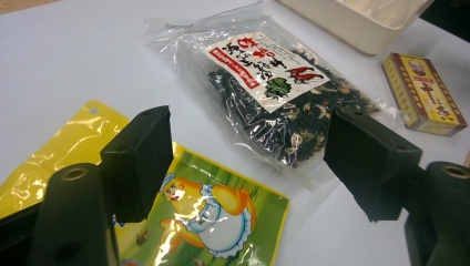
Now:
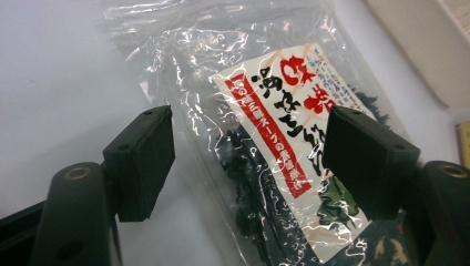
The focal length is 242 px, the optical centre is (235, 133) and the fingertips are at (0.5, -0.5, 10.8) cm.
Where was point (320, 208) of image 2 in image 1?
[266, 91]
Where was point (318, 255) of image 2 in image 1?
[268, 110]
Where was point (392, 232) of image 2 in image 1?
[315, 100]
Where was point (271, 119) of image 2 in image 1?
[234, 61]
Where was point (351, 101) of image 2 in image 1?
[285, 52]
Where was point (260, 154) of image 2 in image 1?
[229, 73]
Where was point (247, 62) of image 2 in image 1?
[219, 42]
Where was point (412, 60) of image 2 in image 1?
[334, 33]
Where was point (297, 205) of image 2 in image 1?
[253, 91]
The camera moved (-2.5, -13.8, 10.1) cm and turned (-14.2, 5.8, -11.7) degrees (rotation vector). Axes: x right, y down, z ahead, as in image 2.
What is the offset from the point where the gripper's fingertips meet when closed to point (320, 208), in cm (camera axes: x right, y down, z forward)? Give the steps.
Same point in image 1: (266, 91)
Lens distortion: small
Without the rotation = (266, 91) rotated by (14.2, -5.8, 11.7) degrees = (258, 32)
Shift in y = 32 - 208 = -176 px
Pixels from centre = 32 - 133 = -101 px
Depth = (focal length * move down - pixels from centre * move ahead) / shift = (242 * (-13.8) - (-101) * 10.1) / (-176) = (-3339.6 - (-1020.1)) / (-176) = -2319.5 / (-176) = 13.2 cm
Right of the camera = (x - centre x) * depth / focal length = (320 - 235) * 13.2 / 242 = 4.6 cm
Down from the camera = (y - centre y) * depth / focal length = (208 - 133) * 13.2 / 242 = 4.1 cm
Offset = (right, down, depth) - fingertips = (4.6, 4.1, 13.2) - (0.5, -0.5, 10.8) = (4.1, 4.6, 2.4) cm
Between the fingers? no
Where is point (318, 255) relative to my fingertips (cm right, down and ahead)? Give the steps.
Same point in image 1: (268, 110)
Lens distortion: small
Without the rotation = (268, 110) rotated by (14.2, -5.8, 11.7) degrees = (255, 53)
Shift in y = 53 - 255 = -202 px
Pixels from centre = 53 - 133 = -80 px
Depth = (focal length * move down - pixels from centre * move ahead) / shift = (242 * (-13.8) - (-80) * 10.1) / (-202) = (-3339.6 - (-808)) / (-202) = -2531.6 / (-202) = 12.5 cm
Right of the camera = (x - centre x) * depth / focal length = (318 - 235) * 12.5 / 242 = 4.3 cm
Down from the camera = (y - centre y) * depth / focal length = (255 - 133) * 12.5 / 242 = 6.3 cm
Offset = (right, down, depth) - fingertips = (4.3, 6.3, 12.5) - (0.5, -0.5, 10.8) = (3.8, 6.8, 1.7) cm
Between the fingers? no
